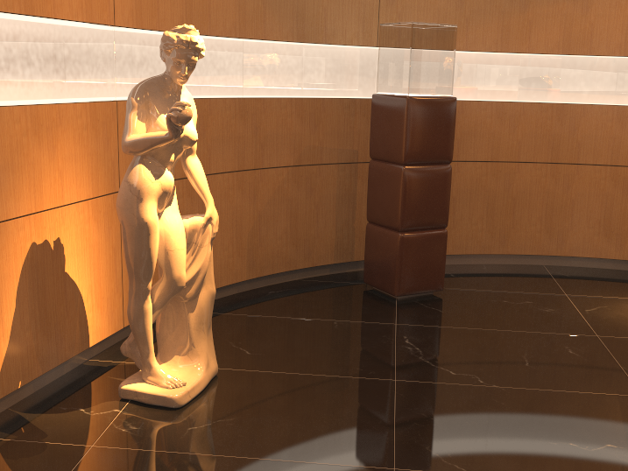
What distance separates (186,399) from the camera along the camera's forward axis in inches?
152

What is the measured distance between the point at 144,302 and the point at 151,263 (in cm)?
21

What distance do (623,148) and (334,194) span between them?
257cm

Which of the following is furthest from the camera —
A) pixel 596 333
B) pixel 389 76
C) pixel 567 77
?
pixel 567 77

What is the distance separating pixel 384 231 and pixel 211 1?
204 centimetres

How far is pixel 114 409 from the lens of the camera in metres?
3.80

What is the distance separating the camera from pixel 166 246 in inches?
151

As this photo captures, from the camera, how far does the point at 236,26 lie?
538 centimetres

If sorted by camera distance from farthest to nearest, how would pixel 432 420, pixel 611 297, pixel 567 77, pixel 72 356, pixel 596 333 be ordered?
pixel 567 77 → pixel 611 297 → pixel 596 333 → pixel 72 356 → pixel 432 420

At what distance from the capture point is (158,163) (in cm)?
370

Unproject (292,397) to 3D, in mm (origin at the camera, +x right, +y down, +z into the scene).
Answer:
(-109, 841, 3993)

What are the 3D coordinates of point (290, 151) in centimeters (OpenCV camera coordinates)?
(-18, -64, 595)

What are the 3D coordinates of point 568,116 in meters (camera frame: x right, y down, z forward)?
(2.20, -1.02, 6.71)

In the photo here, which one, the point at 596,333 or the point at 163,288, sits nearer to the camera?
the point at 163,288

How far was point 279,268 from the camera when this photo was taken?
6.08 metres

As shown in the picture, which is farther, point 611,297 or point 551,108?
point 551,108

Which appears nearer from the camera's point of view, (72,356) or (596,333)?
(72,356)

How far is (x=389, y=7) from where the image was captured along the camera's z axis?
20.4ft

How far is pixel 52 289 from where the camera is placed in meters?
3.96

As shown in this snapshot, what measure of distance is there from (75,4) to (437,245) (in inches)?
121

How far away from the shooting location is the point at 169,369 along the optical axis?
13.3 ft

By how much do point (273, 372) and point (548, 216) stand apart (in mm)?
3583

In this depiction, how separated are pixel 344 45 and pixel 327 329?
91.9 inches
